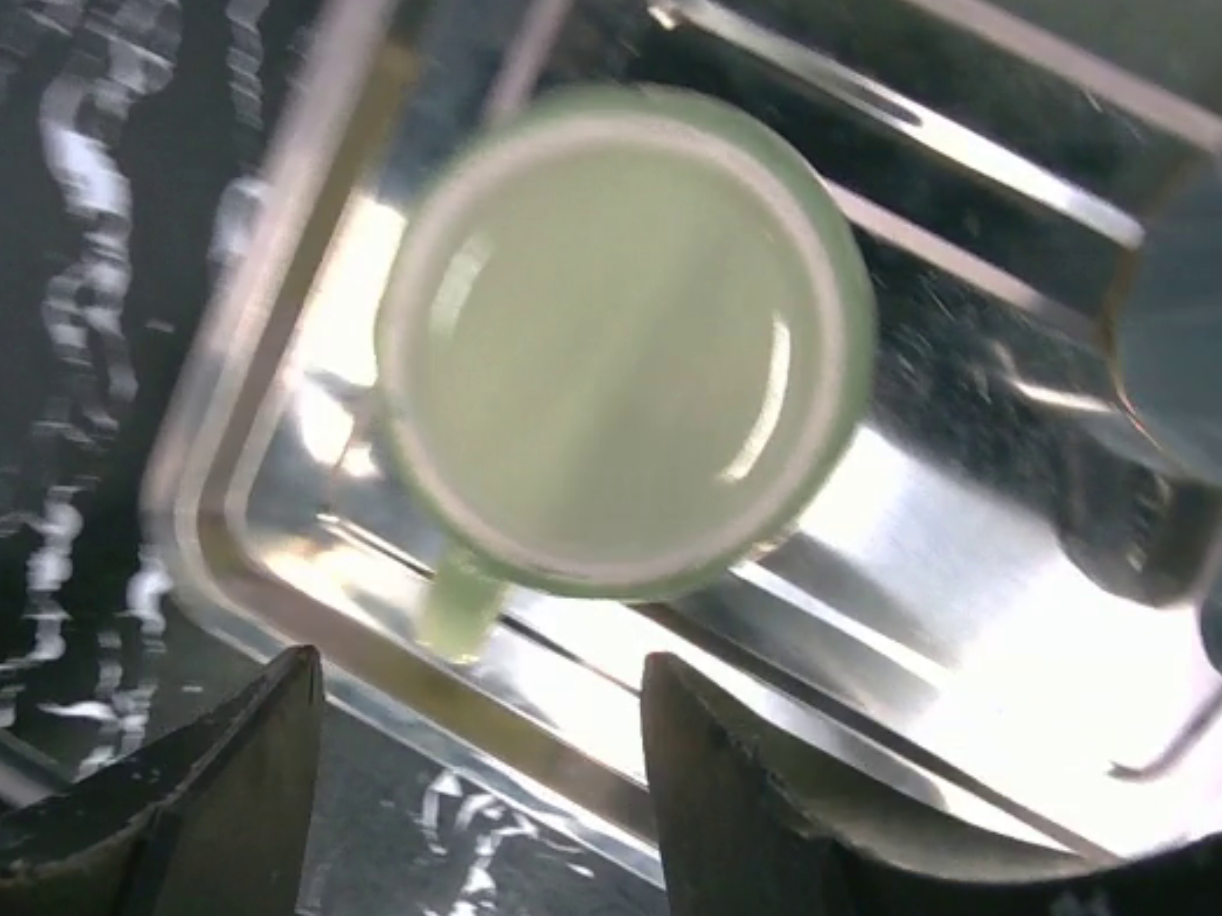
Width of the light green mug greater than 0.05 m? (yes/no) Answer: yes
